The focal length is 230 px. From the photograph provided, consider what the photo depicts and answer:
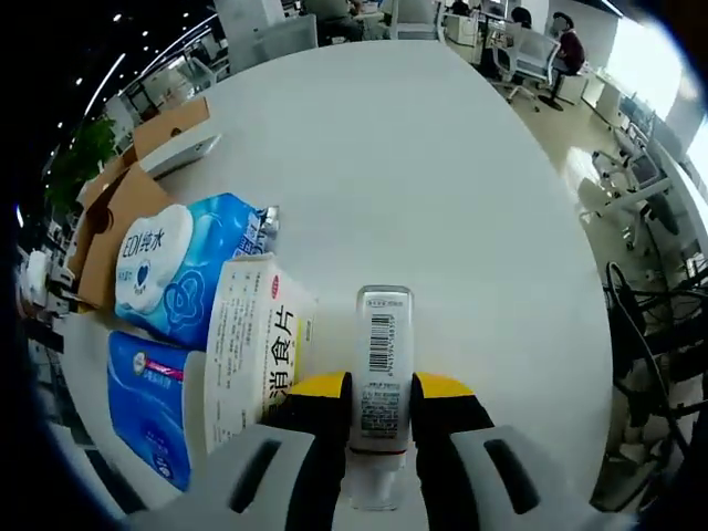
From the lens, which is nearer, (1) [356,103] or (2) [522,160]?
(2) [522,160]

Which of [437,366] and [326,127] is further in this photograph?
[326,127]

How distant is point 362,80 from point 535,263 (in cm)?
37.1

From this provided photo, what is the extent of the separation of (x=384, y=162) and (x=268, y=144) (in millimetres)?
152

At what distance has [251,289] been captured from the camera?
87 millimetres

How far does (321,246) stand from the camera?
0.543ft

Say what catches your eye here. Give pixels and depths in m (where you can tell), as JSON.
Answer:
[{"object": "blue tissue pack", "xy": [149, 404]}, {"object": "blue wipes pack", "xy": [188, 266], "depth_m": 0.107}, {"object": "small white tube", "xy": [383, 365], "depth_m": 0.095}, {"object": "white carton", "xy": [252, 343], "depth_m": 0.079}]

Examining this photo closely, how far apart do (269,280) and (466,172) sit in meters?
0.182

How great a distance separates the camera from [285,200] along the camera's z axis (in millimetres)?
189

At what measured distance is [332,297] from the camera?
0.149 metres

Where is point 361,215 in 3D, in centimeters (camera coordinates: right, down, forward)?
(-0.6, -4.3, 17.3)

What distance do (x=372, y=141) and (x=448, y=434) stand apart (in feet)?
0.787

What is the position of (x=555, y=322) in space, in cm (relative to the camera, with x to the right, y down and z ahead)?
(13.2, 3.6, 12.4)

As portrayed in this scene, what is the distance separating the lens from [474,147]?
196 millimetres

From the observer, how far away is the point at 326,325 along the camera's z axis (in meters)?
0.142

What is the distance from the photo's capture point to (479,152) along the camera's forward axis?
7.58 inches

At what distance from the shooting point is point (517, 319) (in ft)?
0.426

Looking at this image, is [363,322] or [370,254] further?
[370,254]
